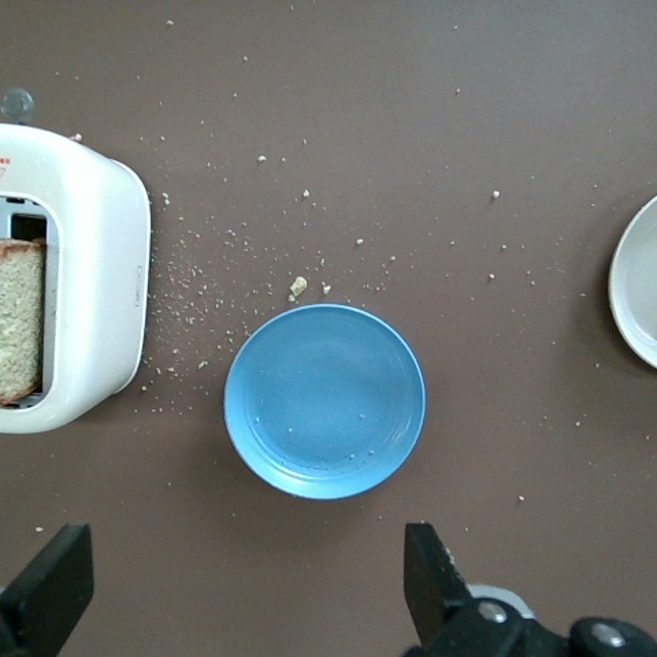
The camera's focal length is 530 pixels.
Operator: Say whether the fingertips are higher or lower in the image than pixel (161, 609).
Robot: Higher.
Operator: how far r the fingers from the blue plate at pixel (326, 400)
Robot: 38.0 cm.
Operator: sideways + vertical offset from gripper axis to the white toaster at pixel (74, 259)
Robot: 13.7 cm left / 9.6 cm up.
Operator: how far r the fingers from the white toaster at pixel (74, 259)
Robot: 27.2 cm.
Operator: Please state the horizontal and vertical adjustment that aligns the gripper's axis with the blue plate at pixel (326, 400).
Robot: 5.3 cm right / 3.8 cm down.
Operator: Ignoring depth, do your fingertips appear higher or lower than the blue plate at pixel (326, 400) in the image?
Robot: Lower.
